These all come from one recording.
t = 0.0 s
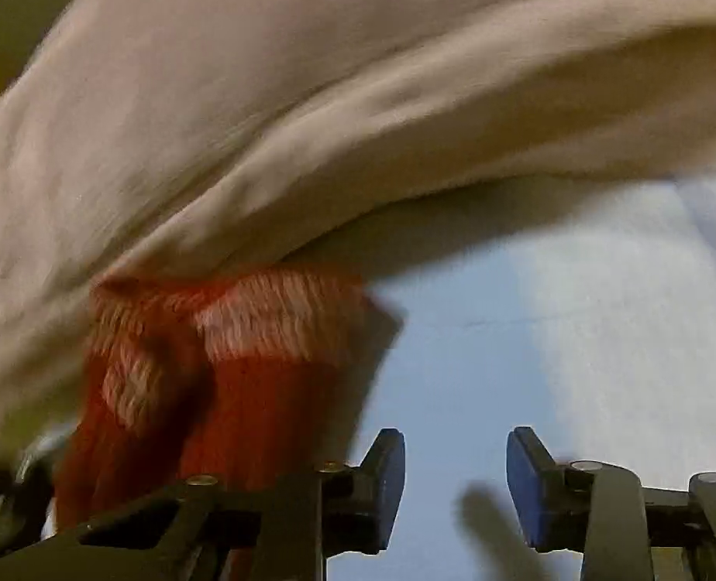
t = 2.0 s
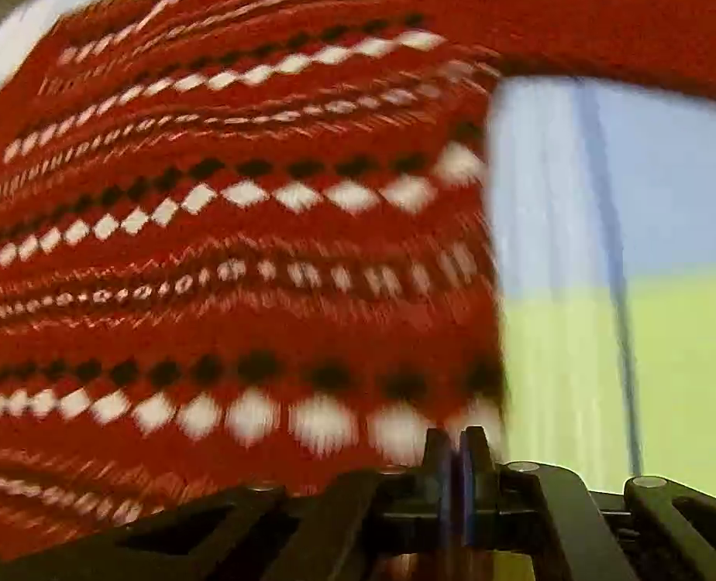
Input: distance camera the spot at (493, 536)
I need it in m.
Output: In camera coordinates, the spot at (493, 536) has a depth of 0.090 meters.
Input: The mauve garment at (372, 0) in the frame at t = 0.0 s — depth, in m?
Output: The depth of the mauve garment at (372, 0) in the frame at t = 0.0 s is 0.154 meters.
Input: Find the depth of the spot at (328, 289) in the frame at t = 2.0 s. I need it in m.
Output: In camera coordinates, the spot at (328, 289) in the frame at t = 2.0 s has a depth of 0.200 meters.
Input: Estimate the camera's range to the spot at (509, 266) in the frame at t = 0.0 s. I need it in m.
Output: Judging by eye, the spot at (509, 266) in the frame at t = 0.0 s is 0.174 meters from the camera.
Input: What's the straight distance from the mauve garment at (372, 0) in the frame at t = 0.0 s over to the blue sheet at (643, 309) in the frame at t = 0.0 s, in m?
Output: A straight line from the mauve garment at (372, 0) in the frame at t = 0.0 s to the blue sheet at (643, 309) in the frame at t = 0.0 s would be 0.116 meters long.
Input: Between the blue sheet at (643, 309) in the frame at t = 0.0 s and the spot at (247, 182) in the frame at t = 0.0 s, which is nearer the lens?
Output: The spot at (247, 182) in the frame at t = 0.0 s and the blue sheet at (643, 309) in the frame at t = 0.0 s differ in depth, and the closer of them is the blue sheet at (643, 309) in the frame at t = 0.0 s.
